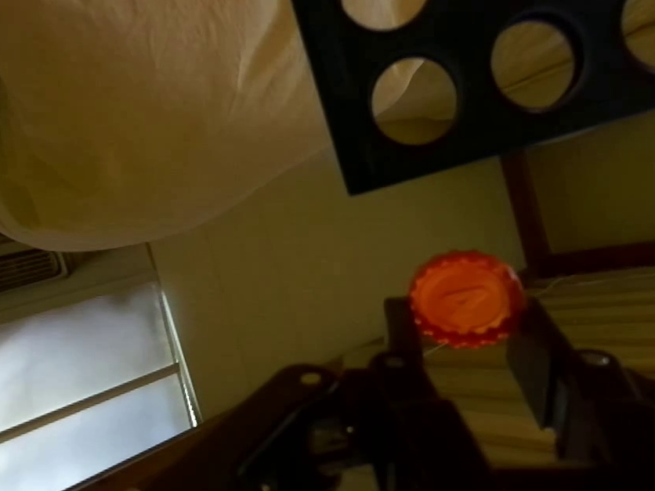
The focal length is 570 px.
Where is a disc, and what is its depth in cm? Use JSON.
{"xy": [465, 298], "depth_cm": 15.8}
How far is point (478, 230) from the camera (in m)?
1.987
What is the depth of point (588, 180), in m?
1.867
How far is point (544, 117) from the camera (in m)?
0.155
